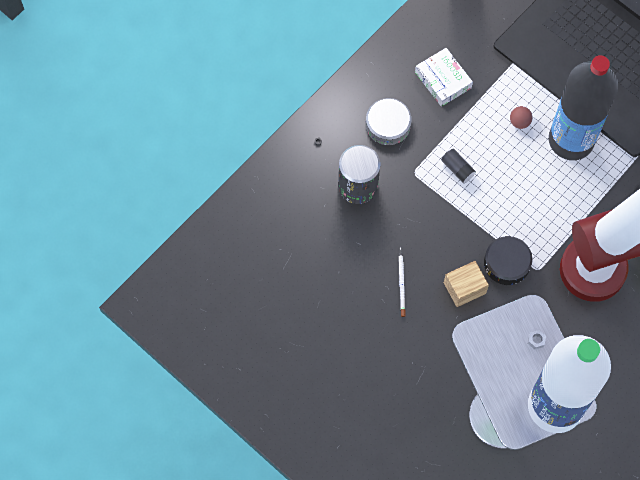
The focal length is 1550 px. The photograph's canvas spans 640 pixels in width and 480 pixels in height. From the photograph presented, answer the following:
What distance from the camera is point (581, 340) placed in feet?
7.211

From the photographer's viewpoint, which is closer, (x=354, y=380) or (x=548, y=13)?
(x=354, y=380)

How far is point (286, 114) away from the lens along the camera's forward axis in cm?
383.4

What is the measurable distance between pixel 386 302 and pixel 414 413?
0.211 m

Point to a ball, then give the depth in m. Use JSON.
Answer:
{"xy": [521, 117], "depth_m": 2.895}

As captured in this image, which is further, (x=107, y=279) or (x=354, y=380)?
(x=107, y=279)

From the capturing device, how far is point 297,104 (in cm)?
384.4

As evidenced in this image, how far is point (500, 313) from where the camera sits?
249.1cm

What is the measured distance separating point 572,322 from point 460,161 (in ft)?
1.181

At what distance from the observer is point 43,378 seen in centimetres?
359.3

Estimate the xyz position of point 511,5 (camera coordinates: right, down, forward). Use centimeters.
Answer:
(37.3, -45.6, 302.5)

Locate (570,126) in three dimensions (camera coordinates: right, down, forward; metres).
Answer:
(0.449, -0.203, 2.787)

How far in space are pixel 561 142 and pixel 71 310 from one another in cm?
134.2

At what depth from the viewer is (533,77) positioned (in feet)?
9.712

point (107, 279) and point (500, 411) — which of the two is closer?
point (500, 411)

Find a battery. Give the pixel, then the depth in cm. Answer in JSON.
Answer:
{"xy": [458, 165], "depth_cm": 286.9}

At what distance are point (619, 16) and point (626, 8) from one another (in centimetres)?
2.1

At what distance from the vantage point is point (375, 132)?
2890 mm

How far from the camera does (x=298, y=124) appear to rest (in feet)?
9.620
